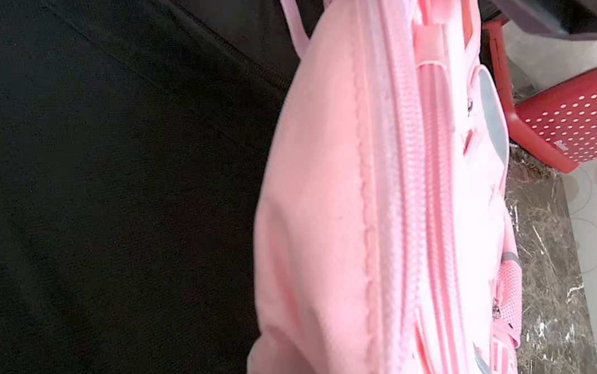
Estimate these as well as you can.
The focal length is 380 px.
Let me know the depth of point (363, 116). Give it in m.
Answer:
Roughly 0.074 m.
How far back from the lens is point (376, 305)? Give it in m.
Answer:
Approximately 0.067 m.
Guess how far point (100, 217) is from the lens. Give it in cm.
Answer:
It's 16.1 cm away.
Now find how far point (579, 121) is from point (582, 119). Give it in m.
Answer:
About 0.008 m.
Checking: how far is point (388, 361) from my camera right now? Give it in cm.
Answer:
The depth is 6.4 cm.
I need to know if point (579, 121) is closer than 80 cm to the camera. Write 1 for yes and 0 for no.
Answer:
1
